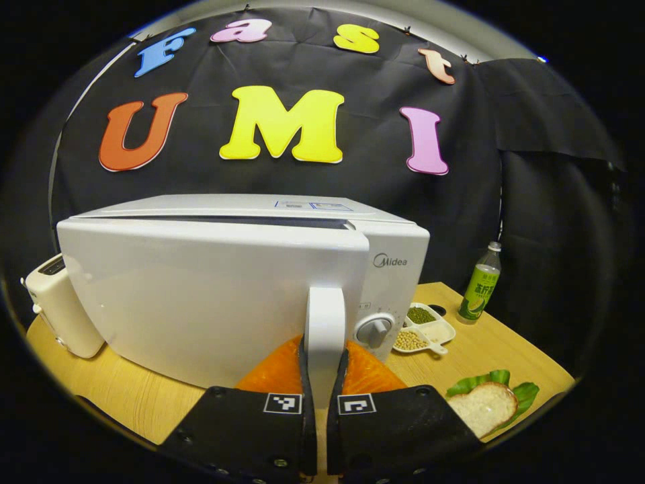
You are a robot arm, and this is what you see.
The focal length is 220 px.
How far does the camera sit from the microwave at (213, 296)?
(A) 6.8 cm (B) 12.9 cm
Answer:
B
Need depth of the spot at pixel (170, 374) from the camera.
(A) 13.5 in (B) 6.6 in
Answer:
B
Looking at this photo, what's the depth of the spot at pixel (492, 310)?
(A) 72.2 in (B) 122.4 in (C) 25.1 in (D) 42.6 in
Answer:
C
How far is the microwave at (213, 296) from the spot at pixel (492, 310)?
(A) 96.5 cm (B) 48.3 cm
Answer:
A
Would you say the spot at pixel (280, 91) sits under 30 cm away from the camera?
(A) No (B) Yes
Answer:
A
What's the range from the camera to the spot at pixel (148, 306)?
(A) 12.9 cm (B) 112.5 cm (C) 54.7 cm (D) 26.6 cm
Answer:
A
